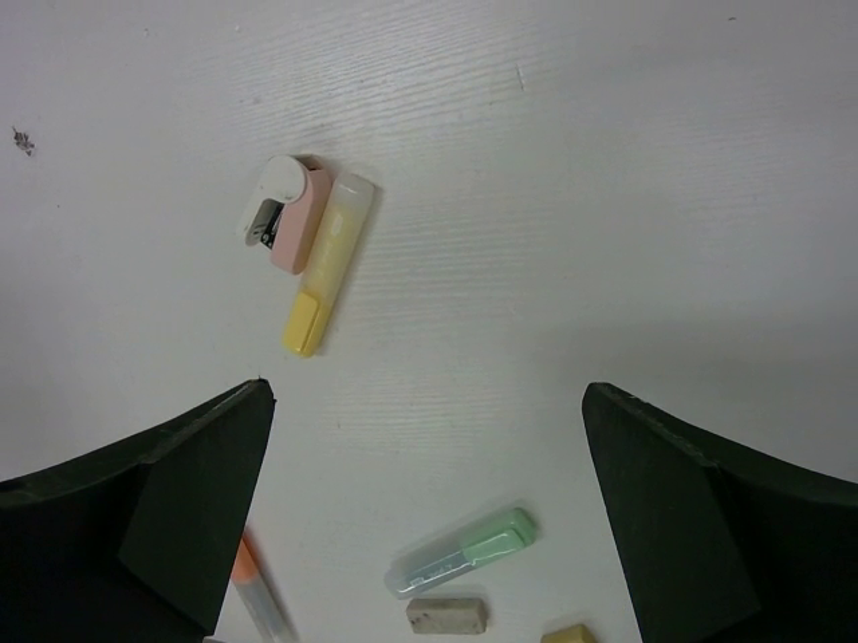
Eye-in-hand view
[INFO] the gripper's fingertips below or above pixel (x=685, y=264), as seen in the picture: below
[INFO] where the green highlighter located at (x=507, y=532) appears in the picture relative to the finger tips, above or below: below
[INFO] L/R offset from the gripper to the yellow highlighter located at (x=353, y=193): 4.0 cm left
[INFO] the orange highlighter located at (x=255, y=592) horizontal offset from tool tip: 13.2 cm left
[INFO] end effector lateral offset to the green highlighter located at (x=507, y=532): 5.0 cm right
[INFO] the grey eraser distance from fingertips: 27.9 cm
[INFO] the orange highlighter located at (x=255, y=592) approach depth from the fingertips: 2.5 cm
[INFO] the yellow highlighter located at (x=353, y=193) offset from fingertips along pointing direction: 16.2 cm
